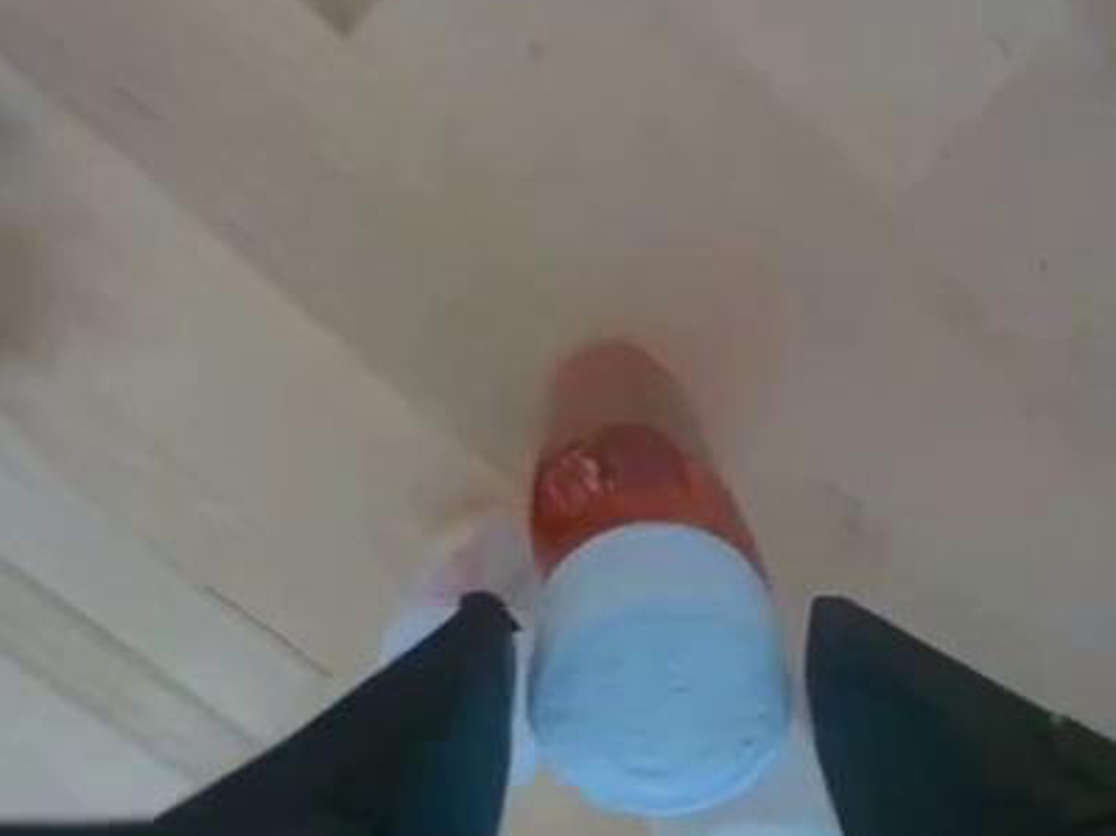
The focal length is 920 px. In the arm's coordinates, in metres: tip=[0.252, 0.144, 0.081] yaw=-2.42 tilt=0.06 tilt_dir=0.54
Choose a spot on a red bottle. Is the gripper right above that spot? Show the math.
Red bottle: pixel (636, 580)
Where the gripper would land: (665, 639)
Offset right in the picture ≈ -0.004 m
Offset up in the picture ≈ 0.006 m
Picture right, in the arm's axes = (cos(yaw), sin(yaw)) = (cos(-2.42), sin(-2.42)) = (-0.751, -0.661)
Picture up, in the arm's axes = (-sin(yaw), cos(yaw)) = (0.661, -0.751)
Move = offset right * picture right + offset up * picture up = -0.004 * (-0.751, -0.661) + 0.006 * (0.661, -0.751) = (0.007, -0.002) m
New position = tip + move = (0.252, 0.144) + (0.007, -0.002) = (0.259, 0.142) m
Length of the move = sqrt(0.007^2 + (-0.002)^2) = 0.007 m
Lined up (within 0.02 m)? 0.007 < 0.02, so yes
